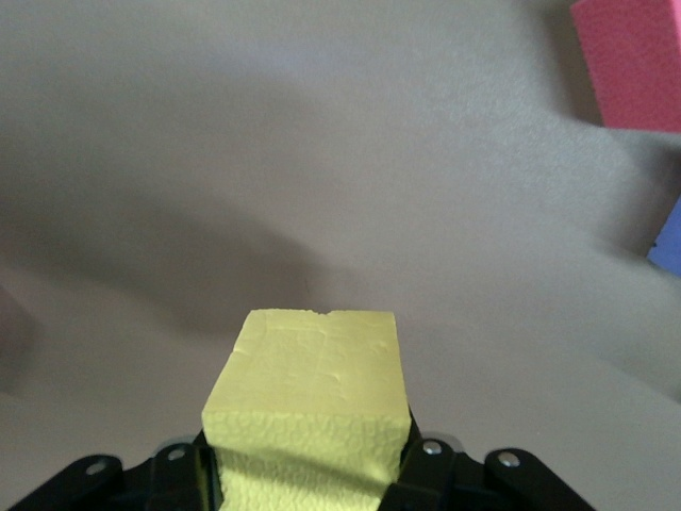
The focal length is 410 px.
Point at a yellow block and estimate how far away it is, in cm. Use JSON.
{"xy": [305, 415], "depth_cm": 10.9}
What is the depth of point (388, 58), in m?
0.193
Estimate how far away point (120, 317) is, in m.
0.242
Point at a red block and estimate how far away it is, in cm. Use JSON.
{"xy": [630, 39], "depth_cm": 16.2}
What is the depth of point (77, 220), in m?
0.222
